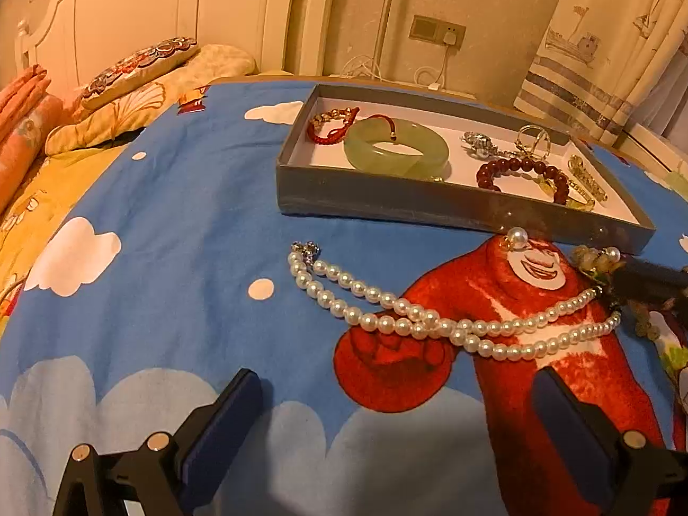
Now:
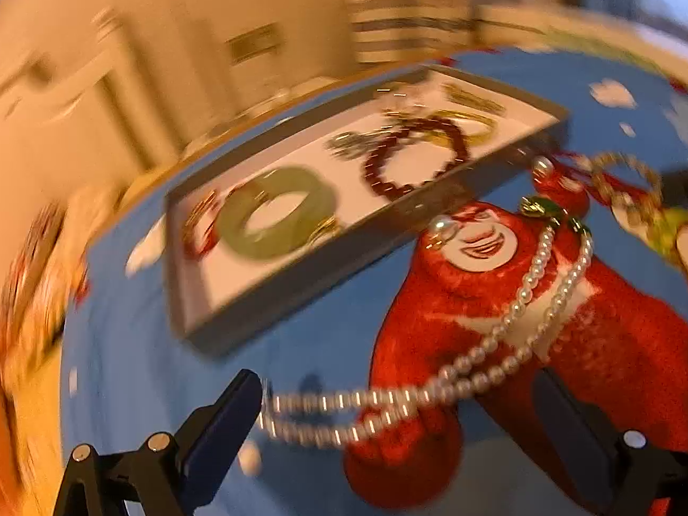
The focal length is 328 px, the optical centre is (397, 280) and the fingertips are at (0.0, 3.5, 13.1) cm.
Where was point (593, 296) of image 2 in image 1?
[599, 356]
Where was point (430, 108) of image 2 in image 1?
[553, 165]
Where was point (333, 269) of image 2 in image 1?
[425, 209]
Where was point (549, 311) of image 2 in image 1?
[563, 336]
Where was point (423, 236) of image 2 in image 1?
[500, 235]
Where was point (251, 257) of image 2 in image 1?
[363, 166]
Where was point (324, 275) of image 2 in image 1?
[416, 208]
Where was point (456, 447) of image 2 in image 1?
[437, 385]
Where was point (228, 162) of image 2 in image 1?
[380, 98]
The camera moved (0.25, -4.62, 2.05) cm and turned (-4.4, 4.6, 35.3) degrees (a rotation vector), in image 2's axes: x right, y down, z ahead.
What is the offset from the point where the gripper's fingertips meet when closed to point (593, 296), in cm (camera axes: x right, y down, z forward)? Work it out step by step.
In image 1: (599, 356)
Lens distortion: too large to triangulate
Depth by eye ≈ 14.0 cm
Right of the camera ≈ 9.7 cm
Down from the camera ≈ 0.8 cm
Offset = (right, down, depth) - fingertips = (9.7, 0.8, 14.0) - (0.0, 3.5, 13.1) = (9.7, -2.7, 0.9) cm
Between the fingers? no
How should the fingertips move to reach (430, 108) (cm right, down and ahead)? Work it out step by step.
In image 1: (553, 165)
Lens distortion: too large to triangulate
Depth by eye ≈ 28.3 cm
Right of the camera ≈ 3.2 cm
Down from the camera ≈ -16.6 cm
Offset = (right, down, depth) - fingertips = (3.2, -16.6, 28.3) - (0.0, 3.5, 13.1) = (3.2, -20.1, 15.2) cm
Between the fingers? no
